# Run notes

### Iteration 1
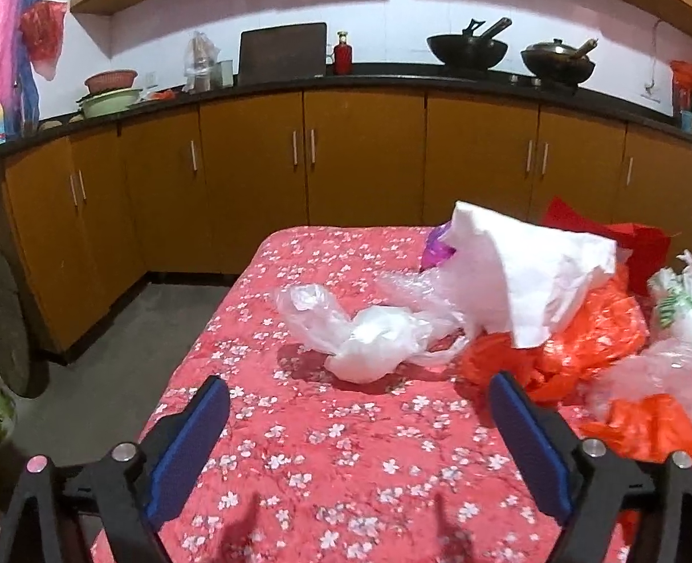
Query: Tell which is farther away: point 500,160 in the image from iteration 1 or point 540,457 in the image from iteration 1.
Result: Point 500,160 in the image from iteration 1 is the farther one.
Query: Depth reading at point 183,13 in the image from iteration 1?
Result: Its depth is about 1287 millimetres.

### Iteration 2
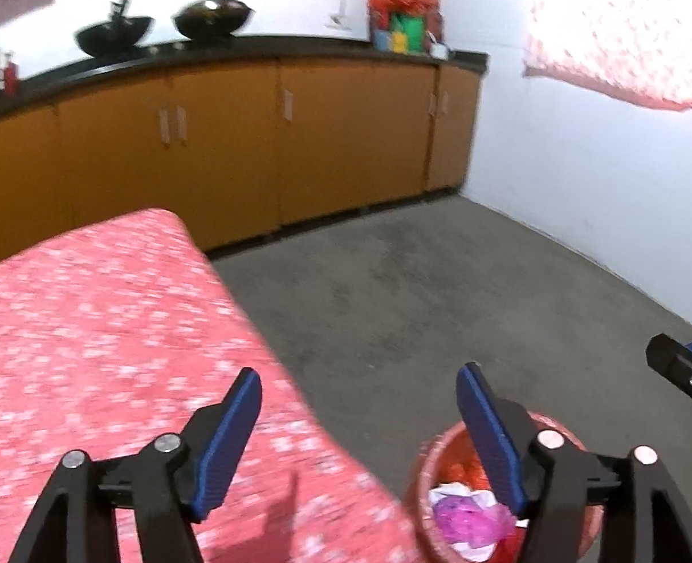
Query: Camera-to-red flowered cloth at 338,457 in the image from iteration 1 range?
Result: It's roughly 188 millimetres from the lens.
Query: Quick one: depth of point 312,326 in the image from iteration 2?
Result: 1011 millimetres.
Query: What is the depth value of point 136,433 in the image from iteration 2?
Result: Maybe 187 millimetres.
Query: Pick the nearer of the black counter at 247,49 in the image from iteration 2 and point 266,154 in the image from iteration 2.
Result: Going with the black counter at 247,49 in the image from iteration 2.
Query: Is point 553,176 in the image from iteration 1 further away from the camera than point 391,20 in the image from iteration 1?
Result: no
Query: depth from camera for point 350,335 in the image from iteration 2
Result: It's about 987 millimetres away.
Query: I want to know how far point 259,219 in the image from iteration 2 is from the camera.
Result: It's 1282 millimetres away.
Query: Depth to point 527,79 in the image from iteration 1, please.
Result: I'd estimate 1017 millimetres.
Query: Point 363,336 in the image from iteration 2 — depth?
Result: It's about 984 millimetres away.
